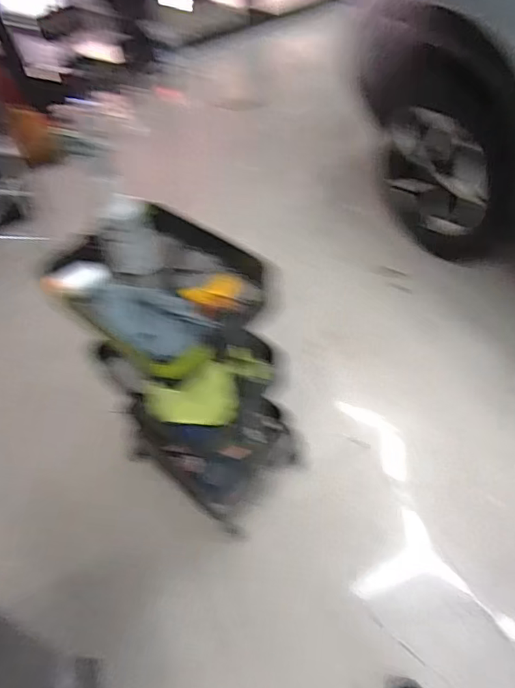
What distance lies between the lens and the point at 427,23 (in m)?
1.508

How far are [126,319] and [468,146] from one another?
1.372 meters

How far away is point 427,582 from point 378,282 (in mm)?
1142

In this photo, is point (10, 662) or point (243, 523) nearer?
point (10, 662)

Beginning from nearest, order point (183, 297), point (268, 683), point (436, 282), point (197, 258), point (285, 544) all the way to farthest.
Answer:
point (183, 297), point (197, 258), point (268, 683), point (285, 544), point (436, 282)

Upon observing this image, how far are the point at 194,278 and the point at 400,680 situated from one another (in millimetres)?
1045

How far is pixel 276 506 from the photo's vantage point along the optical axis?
5.058 feet

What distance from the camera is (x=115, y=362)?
4.162ft

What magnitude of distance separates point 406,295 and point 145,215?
4.340 ft

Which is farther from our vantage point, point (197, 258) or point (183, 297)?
point (197, 258)

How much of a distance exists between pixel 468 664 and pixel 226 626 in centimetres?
63.2

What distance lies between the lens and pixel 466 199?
1.815 m

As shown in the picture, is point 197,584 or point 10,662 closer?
point 10,662

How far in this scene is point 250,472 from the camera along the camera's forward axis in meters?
1.453

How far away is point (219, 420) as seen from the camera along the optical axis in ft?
3.883

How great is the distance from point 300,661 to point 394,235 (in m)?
1.549

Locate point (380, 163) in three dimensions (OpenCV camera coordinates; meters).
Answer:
(0.507, -0.746, 2.066)

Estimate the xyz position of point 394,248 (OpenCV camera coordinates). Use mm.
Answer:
(563, -392, 2055)

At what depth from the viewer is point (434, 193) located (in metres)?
1.922

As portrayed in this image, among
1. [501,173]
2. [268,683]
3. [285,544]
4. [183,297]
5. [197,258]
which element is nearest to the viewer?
[183,297]

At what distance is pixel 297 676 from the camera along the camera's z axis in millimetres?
1247

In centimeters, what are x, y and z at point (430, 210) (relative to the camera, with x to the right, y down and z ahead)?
(67.7, -52.0, 195.6)

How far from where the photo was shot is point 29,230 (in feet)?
7.763
